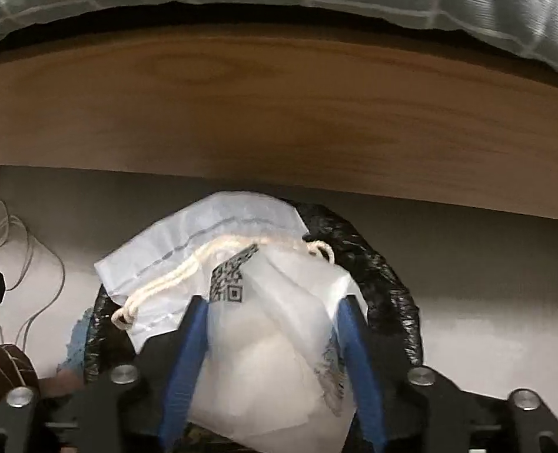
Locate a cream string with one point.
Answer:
(175,282)

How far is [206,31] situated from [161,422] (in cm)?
17.0

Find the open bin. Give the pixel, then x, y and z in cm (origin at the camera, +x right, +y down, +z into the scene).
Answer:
(398, 305), at (9.4, 6.3, 27.2)

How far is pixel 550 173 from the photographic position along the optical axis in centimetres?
22.0

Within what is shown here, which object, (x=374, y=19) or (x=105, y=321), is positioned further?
(x=105, y=321)

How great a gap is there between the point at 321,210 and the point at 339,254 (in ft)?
0.129

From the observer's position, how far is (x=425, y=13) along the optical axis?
0.366ft

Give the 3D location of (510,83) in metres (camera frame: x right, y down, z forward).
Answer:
(0.123, -0.075, 0.153)

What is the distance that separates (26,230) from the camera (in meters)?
0.600

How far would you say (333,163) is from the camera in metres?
0.268

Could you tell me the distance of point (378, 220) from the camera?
0.562m

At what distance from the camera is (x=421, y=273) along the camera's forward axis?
1.748ft

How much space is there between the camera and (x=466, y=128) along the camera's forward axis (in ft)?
0.652

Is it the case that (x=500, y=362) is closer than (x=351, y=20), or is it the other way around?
(x=351, y=20)

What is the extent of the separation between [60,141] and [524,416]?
0.360 meters

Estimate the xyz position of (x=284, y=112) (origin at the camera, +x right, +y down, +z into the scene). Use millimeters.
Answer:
(4, -71, 217)

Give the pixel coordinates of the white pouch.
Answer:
(269,364)

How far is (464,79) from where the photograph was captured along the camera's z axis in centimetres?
16.1

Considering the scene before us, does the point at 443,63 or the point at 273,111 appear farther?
the point at 273,111

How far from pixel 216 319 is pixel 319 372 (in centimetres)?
4.0
